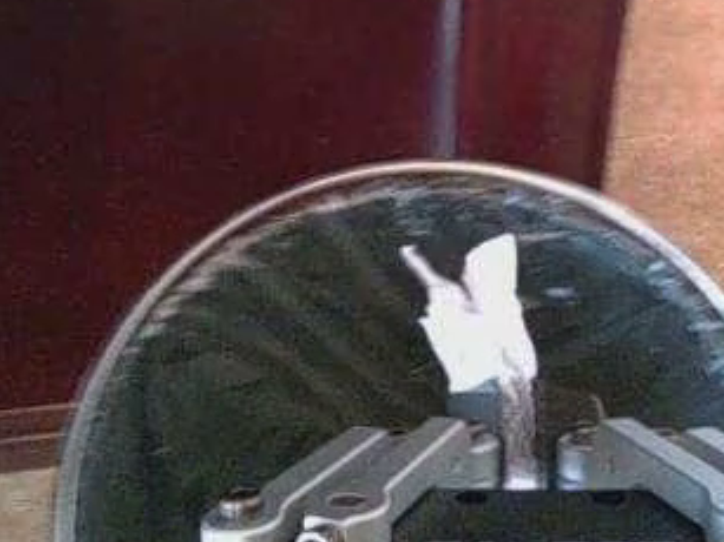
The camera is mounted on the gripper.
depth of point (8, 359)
Close to 54.8 centimeters.
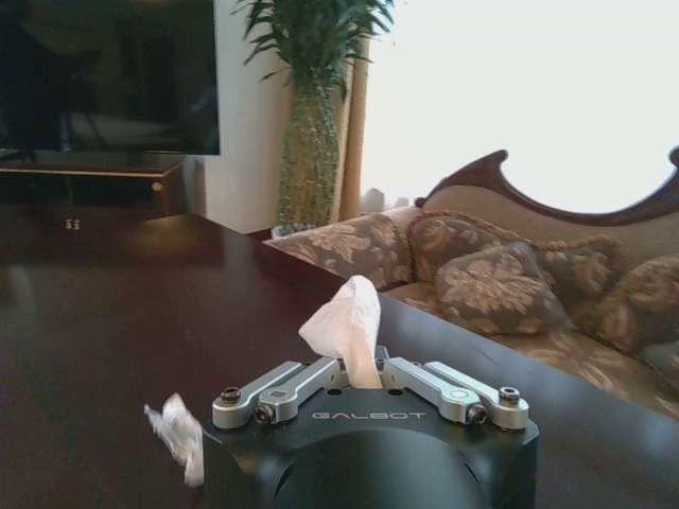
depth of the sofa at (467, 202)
Close to 167.6 centimeters.
